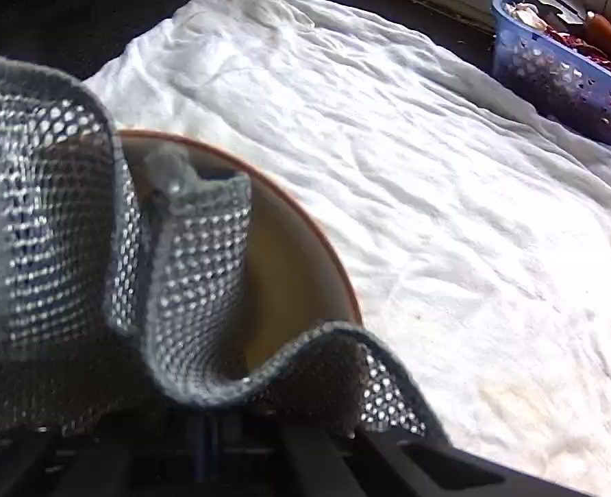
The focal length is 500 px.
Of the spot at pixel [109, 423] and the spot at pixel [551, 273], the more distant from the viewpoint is the spot at pixel [551, 273].
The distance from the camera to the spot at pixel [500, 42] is 29.4 cm.
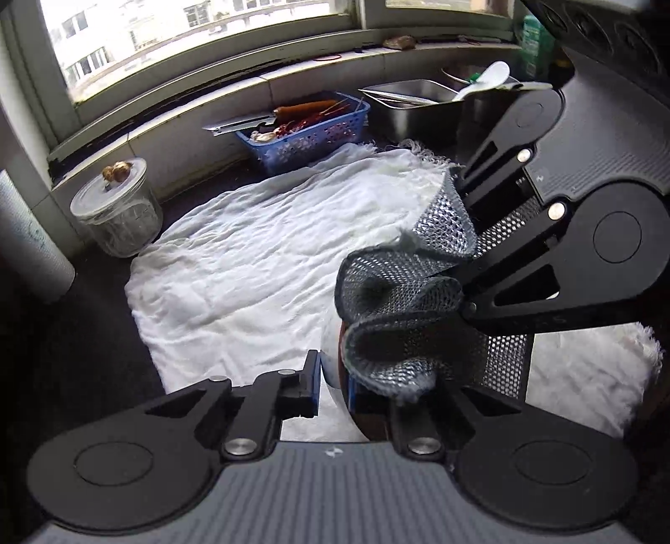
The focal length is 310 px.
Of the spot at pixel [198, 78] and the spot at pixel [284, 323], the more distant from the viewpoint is the spot at pixel [198, 78].
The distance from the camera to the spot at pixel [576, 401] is 17.0 cm.
